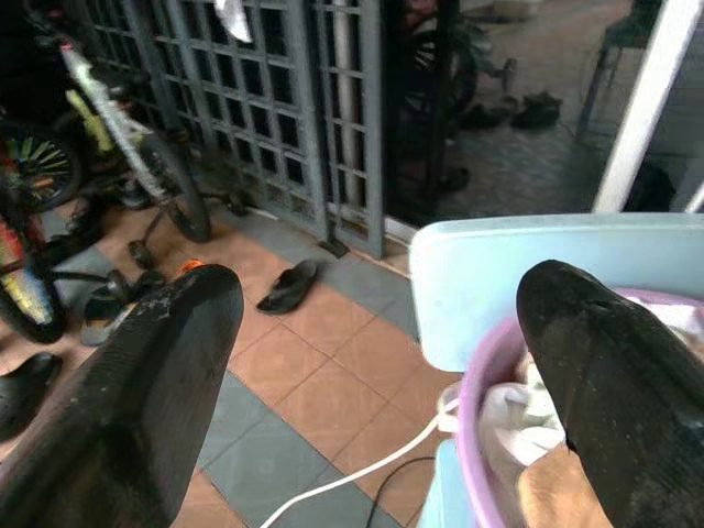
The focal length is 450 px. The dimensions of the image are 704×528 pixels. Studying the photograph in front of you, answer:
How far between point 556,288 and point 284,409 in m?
0.982

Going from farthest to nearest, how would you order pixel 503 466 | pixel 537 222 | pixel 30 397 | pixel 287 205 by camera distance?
pixel 287 205 → pixel 30 397 → pixel 537 222 → pixel 503 466

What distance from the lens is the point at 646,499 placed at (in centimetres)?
6.3

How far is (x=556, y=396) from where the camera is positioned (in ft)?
0.290

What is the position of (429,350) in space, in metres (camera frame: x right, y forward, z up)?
(0.081, 0.495, -0.096)

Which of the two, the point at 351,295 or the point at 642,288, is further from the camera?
the point at 351,295

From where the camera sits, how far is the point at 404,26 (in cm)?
102.3

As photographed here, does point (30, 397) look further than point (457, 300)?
Yes

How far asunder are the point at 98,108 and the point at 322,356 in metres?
1.089

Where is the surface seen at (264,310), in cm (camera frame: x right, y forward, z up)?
(-24.7, 119.5, -12.6)

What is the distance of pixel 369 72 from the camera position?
1.005m

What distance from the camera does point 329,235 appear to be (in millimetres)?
1373

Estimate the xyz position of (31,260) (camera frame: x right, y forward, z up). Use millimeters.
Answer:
(-818, 1108, 9)

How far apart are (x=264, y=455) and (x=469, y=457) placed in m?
0.722

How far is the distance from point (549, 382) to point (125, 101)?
1523 millimetres

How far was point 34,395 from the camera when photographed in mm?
1026

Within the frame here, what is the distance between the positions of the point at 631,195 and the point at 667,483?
3.294ft

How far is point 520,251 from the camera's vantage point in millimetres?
433

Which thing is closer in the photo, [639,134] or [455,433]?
[455,433]

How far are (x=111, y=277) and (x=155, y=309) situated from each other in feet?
4.308

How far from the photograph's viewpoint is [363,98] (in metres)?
1.066

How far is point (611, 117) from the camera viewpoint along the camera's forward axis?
2.912 ft

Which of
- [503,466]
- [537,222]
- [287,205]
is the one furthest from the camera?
[287,205]
